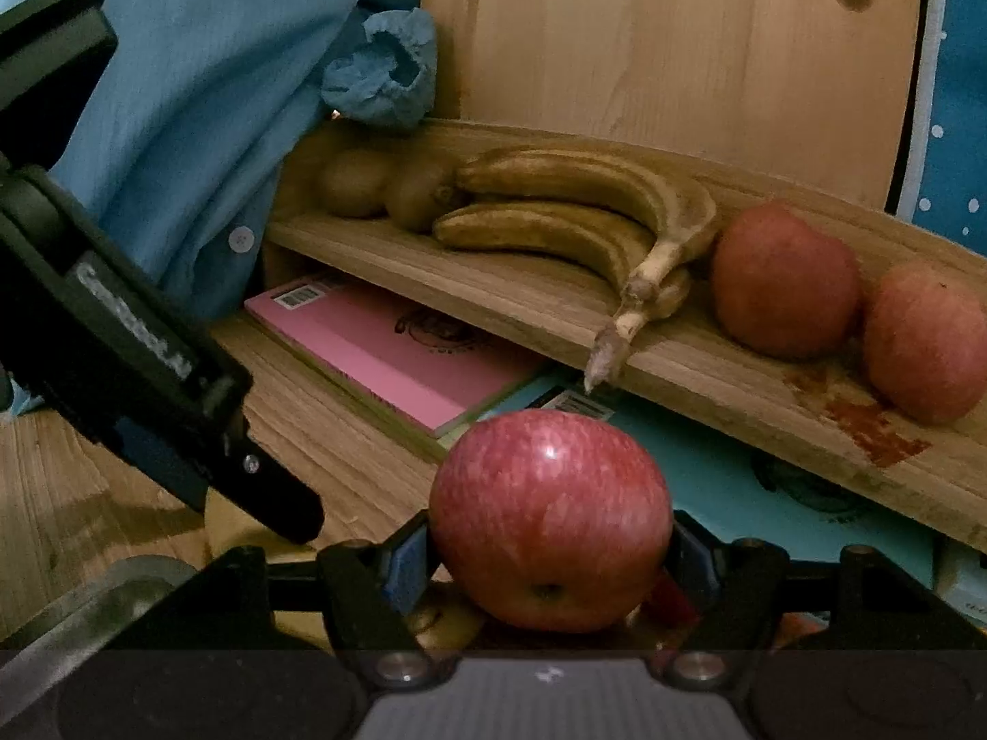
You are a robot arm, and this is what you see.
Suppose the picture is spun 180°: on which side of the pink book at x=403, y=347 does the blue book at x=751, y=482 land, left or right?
left

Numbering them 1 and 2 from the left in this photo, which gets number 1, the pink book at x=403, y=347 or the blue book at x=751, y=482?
the pink book

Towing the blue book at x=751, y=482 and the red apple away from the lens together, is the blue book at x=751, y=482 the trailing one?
no

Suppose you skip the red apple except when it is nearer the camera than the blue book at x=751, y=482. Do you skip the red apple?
no

